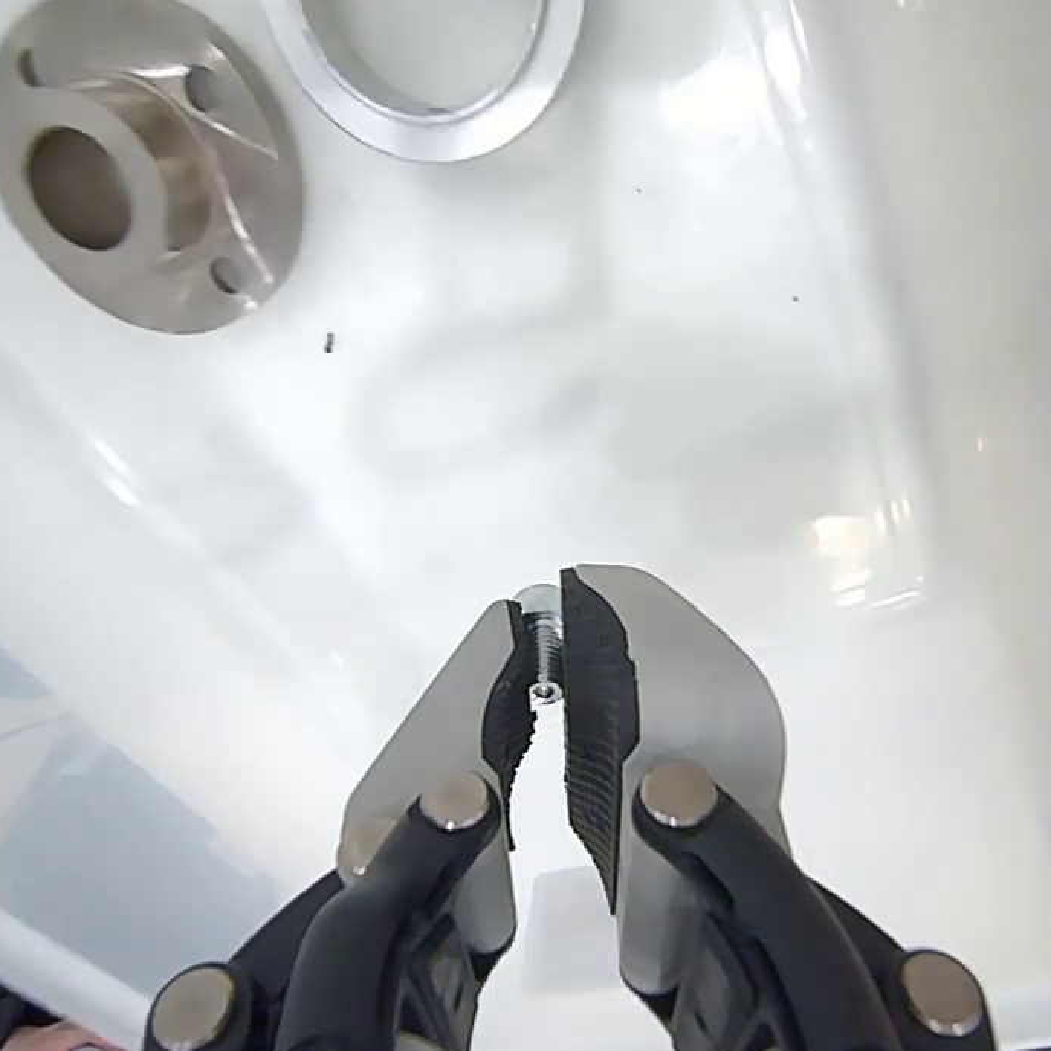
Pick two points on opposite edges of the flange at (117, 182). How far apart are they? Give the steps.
Real size ≈ 4.8 cm
Edges: (36, 255), (251, 64)
Apparent size = sqrt((251 - 36)^2 + (255 - 64)^2) = 288 px
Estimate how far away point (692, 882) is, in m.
0.08
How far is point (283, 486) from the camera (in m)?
0.18
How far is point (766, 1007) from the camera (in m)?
0.07
